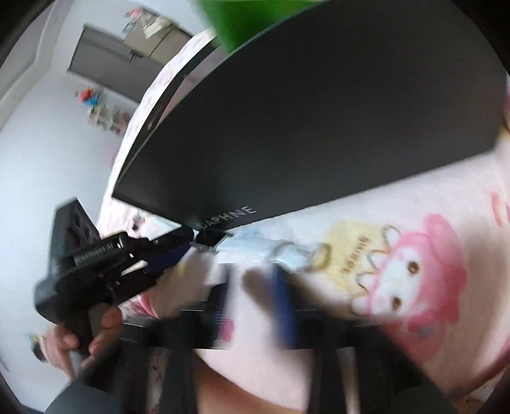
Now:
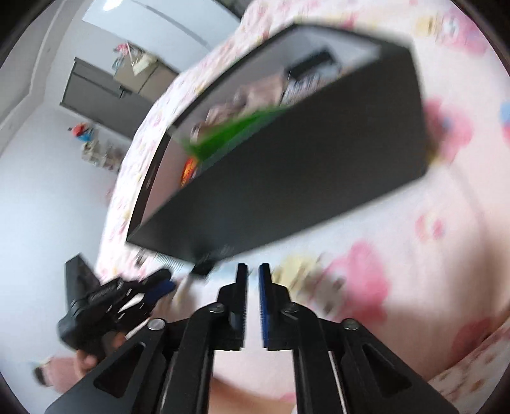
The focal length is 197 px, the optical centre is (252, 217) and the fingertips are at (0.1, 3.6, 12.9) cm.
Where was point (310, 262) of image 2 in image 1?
[373, 234]
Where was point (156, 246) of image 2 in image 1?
[153, 201]
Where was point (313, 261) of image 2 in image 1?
[377, 233]
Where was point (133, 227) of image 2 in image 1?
[121, 175]
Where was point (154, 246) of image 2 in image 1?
[151, 201]
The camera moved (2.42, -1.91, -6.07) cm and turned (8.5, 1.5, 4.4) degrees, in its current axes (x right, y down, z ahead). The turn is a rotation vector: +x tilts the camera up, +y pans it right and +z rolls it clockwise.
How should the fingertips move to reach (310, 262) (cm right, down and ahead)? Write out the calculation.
In image 1: (373, 234)
Lens distortion: too large to triangulate
Depth by eye: about 17.2 cm
Right of the camera: about 5.3 cm
Down from the camera: about 4.1 cm
Offset = (right, down, depth) - fingertips = (5.3, 4.1, 17.2) - (0.1, 3.6, 12.9) = (5.2, 0.5, 4.3) cm
If I closed now, would that point be between the fingertips? no
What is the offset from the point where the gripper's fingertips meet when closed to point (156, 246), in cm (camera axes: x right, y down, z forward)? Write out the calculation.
In image 1: (153, 201)
Lens distortion: too large to triangulate
Depth by eye: about 21.8 cm
Right of the camera: about -11.7 cm
Down from the camera: about 3.5 cm
Offset = (right, down, depth) - fingertips = (-11.7, 3.5, 21.8) - (0.1, 3.6, 12.9) = (-11.8, -0.1, 8.9) cm
If I closed now, would that point be between the fingertips? no
